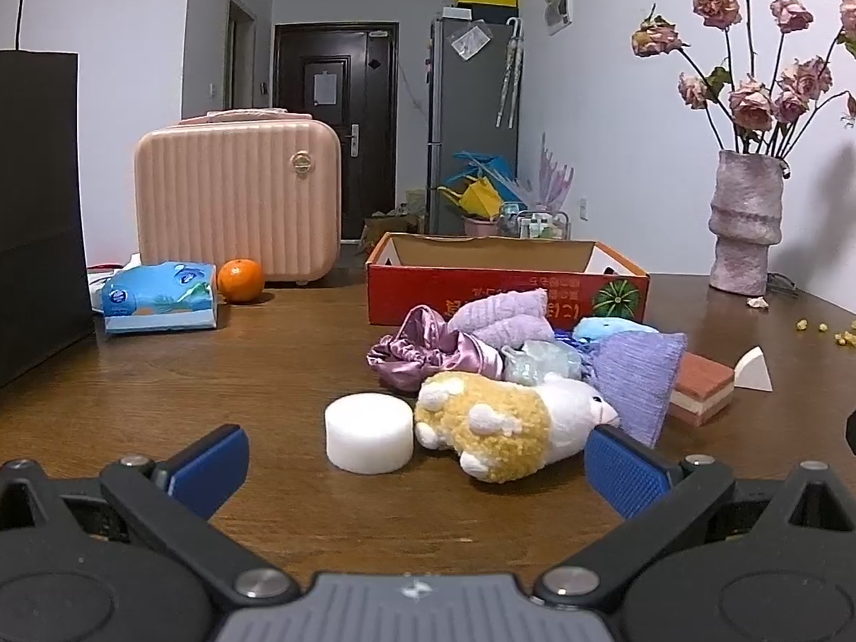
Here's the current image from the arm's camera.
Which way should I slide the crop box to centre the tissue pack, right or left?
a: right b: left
b
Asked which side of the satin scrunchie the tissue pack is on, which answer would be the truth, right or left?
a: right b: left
b
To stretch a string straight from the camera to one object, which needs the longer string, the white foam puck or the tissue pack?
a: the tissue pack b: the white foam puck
a
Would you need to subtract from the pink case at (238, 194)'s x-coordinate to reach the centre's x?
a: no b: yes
a
